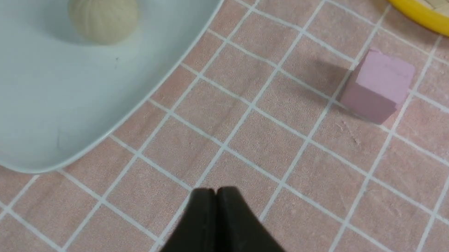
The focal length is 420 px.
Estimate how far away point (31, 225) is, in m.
0.280
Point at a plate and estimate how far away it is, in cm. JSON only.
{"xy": [28, 91], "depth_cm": 32.1}
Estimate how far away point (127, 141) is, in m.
0.307
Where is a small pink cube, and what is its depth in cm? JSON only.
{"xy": [376, 90], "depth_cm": 29.0}
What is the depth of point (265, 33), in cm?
35.2
